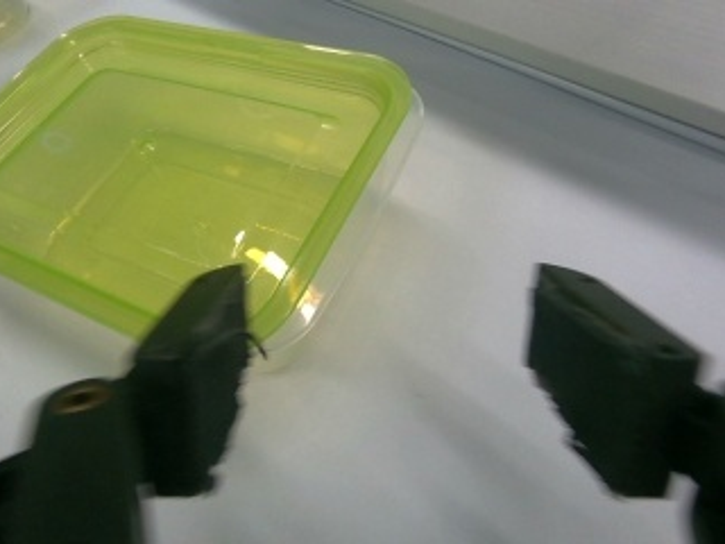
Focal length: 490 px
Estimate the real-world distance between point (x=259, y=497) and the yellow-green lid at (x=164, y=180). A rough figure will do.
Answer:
It comes to 13 cm.
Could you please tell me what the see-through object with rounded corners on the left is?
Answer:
It is a plastic food container with a lid.
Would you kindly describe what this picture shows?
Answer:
A lidded plastic container rests on a pale surface, with the two dark jaws of a gripper in the foreground.
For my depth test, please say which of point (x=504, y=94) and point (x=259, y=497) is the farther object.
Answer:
Point (x=504, y=94) sits farther back.
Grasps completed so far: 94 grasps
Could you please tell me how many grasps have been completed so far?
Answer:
94 grasps
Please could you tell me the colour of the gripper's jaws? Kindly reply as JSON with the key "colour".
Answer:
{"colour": "black"}
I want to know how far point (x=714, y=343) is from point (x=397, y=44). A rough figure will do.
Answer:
That's roughly 18 cm.
